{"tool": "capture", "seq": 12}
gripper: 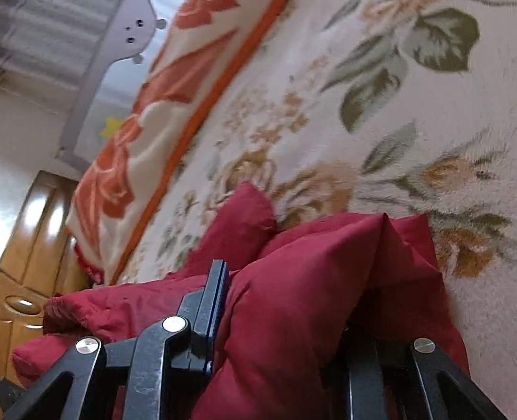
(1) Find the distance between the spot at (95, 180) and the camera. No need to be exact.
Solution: about 35 in
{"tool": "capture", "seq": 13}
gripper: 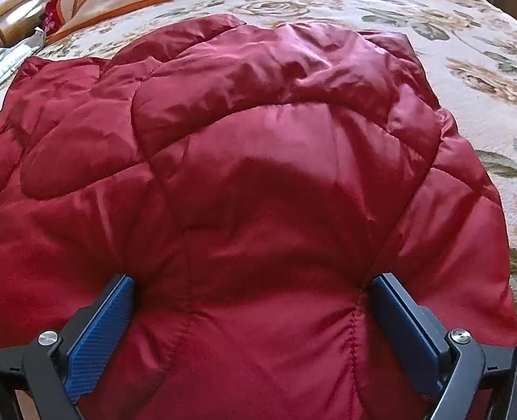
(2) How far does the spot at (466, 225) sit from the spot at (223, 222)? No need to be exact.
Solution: about 4 in
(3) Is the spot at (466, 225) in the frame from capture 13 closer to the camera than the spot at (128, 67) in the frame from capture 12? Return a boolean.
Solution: true
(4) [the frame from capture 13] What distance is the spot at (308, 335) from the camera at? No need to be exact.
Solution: about 4 in
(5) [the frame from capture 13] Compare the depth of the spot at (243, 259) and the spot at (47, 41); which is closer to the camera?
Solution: the spot at (243, 259)
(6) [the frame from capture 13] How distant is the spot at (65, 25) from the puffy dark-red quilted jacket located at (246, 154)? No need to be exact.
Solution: about 41 in
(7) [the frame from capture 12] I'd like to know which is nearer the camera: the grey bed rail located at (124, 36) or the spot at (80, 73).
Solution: the grey bed rail located at (124, 36)
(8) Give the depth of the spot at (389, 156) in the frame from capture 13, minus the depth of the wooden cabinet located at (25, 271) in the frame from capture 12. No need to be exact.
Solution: -36 in
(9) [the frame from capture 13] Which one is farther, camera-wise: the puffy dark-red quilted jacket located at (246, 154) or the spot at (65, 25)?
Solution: the spot at (65, 25)
